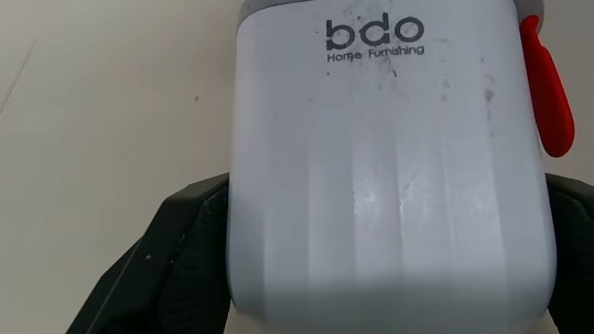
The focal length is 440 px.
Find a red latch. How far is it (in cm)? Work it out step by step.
Position in the image: (552, 108)
Edge pixels: (527, 18), (564, 154)
Apparent size = √((564 − 527)² + (154 − 18)²) = 141 px
Actual size ≈ 3.2 cm
Distance = focal length × actual size ÷ apparent size = 440 × 3.2 ÷ 141 = 10.0 cm
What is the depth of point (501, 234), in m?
0.07
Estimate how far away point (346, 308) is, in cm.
6.9
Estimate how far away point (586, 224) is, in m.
0.07
